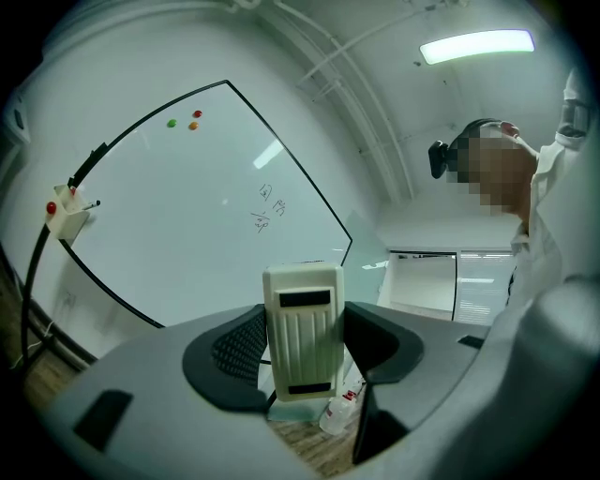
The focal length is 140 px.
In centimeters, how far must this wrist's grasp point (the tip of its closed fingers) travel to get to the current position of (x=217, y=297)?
48.0

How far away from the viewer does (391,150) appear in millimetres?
1702

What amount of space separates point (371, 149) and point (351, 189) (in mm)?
703

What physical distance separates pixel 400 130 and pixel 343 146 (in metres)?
0.92

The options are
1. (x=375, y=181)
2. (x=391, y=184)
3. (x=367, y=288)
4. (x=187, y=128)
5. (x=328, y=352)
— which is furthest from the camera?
(x=375, y=181)

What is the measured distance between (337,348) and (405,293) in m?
3.54

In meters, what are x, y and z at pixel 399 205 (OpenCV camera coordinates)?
(1.636, -0.541, 2.058)

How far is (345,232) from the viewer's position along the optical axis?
90.9 cm

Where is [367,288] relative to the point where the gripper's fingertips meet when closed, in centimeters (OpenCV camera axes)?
(66.3, 45.7, 120.5)

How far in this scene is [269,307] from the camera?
3.15 inches

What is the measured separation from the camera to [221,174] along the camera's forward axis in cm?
45.6

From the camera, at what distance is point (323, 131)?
1.45 meters

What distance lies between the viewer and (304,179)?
2.307 ft

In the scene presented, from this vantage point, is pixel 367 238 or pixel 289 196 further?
pixel 367 238

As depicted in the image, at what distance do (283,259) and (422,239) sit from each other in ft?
6.55

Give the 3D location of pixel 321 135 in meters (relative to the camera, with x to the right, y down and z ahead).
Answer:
(0.223, -1.189, 1.417)

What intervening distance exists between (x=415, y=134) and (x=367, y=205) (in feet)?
4.28

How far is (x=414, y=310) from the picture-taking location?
93.95 inches

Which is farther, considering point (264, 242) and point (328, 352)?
point (264, 242)

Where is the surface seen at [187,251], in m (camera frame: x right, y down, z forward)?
(-0.371, 0.045, 0.388)

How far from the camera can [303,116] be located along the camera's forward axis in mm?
1251

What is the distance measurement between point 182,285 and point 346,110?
251.2 centimetres

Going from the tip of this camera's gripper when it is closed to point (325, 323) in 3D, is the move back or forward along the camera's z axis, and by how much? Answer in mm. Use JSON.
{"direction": "back", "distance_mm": 32}

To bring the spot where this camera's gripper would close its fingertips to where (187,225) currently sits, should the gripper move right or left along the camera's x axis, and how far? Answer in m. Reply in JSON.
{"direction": "left", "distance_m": 0.380}

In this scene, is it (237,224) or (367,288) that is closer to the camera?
(237,224)

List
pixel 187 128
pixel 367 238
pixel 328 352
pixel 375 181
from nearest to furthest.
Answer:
pixel 328 352 < pixel 187 128 < pixel 367 238 < pixel 375 181

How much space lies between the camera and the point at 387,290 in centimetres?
254.4
